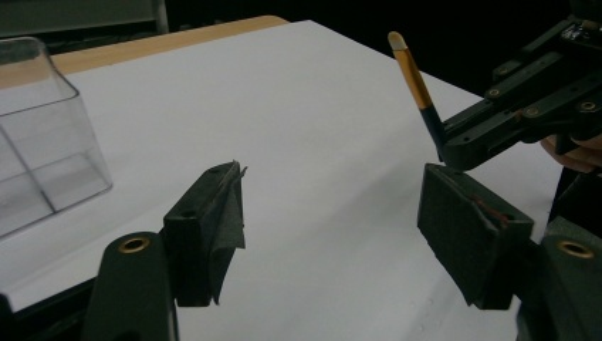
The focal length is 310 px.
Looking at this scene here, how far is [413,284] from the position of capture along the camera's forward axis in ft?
1.023

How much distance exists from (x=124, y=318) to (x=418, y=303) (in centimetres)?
30.4

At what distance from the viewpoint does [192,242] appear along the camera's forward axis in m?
0.072

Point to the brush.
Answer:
[413,78]

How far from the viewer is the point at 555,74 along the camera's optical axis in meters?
0.236

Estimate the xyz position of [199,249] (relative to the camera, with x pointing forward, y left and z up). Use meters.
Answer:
(0.072, 0.024, -0.018)

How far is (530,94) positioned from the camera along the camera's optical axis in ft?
0.792

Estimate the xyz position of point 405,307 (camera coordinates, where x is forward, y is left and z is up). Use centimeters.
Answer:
(29.4, -10.0, -13.1)

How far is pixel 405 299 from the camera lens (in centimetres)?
30.0

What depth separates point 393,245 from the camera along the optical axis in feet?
1.139

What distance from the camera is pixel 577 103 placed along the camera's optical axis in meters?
0.216

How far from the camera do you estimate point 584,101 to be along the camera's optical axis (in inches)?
8.47
